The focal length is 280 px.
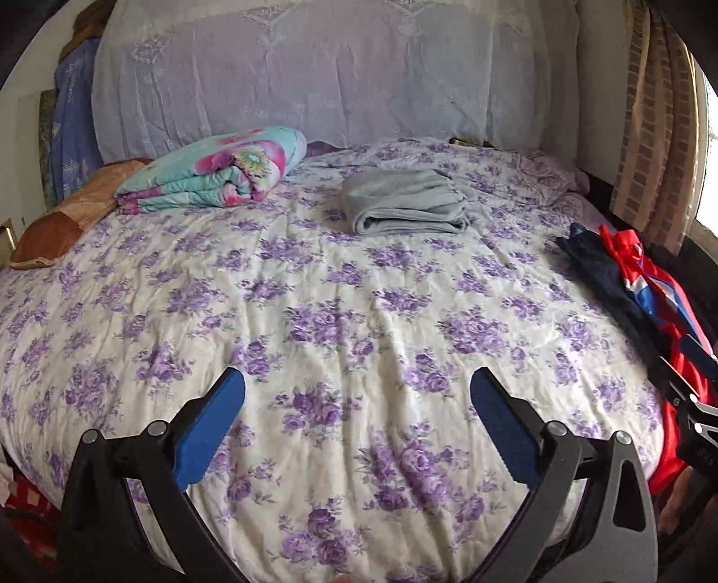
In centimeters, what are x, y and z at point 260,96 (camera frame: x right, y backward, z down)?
(-32.0, -70.5, -66.4)

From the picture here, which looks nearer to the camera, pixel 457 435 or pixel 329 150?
pixel 457 435

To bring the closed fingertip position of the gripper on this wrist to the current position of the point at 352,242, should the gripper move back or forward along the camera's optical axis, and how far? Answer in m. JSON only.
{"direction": "forward", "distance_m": 0.221}

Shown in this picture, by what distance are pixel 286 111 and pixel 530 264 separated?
2.791 feet

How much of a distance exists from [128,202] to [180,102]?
1.582 feet

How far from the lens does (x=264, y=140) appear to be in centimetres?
56.6

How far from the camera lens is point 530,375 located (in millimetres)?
176

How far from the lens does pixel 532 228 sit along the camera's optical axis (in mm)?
475

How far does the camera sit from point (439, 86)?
659 mm

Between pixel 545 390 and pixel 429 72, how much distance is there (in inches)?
35.91

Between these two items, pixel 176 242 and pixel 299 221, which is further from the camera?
pixel 299 221

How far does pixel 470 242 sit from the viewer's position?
373 millimetres

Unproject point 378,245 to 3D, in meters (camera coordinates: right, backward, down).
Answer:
(0.027, -0.346, -0.064)

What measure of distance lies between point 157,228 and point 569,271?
2.209 feet

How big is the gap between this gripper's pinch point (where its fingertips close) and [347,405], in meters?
0.043

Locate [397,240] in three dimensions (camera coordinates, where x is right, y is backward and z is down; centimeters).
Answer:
(5.4, -36.0, -7.3)

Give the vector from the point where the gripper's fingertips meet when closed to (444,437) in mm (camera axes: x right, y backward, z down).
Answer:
(52, -13, 50)

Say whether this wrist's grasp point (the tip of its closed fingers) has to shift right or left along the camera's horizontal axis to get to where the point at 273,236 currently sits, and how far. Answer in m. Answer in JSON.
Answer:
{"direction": "left", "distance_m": 0.113}

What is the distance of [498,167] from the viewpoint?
2.392ft

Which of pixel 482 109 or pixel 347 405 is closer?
pixel 347 405

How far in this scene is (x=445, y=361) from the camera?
189 millimetres

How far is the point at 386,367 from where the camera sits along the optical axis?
0.182 meters

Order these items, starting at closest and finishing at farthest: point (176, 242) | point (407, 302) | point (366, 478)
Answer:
point (366, 478)
point (407, 302)
point (176, 242)

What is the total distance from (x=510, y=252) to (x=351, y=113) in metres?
0.707

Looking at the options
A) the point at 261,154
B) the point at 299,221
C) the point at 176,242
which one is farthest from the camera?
the point at 261,154

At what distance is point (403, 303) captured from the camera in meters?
0.240

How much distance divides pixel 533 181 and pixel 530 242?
48.8 centimetres
